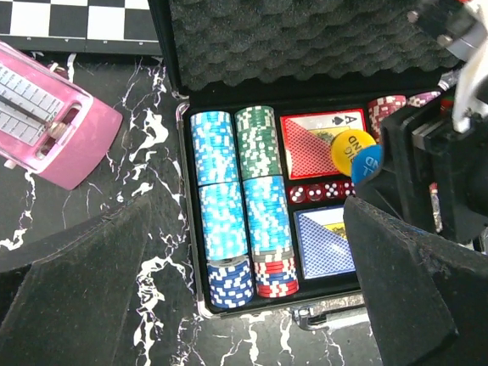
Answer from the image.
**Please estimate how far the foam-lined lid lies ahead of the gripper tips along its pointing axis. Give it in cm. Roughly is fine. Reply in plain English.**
Moving straight along its axis, the tool tip reaches the level of the foam-lined lid after 14 cm.

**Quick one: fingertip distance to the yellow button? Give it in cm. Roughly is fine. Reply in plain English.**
The separation between the fingertips and the yellow button measures 22 cm.

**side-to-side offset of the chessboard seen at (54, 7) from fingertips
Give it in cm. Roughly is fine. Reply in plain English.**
The lateral move that lines the hand up with the chessboard is 20 cm left.

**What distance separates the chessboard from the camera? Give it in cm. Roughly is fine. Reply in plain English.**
The estimated depth of the chessboard from the camera is 33 cm.

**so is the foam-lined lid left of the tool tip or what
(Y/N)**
N

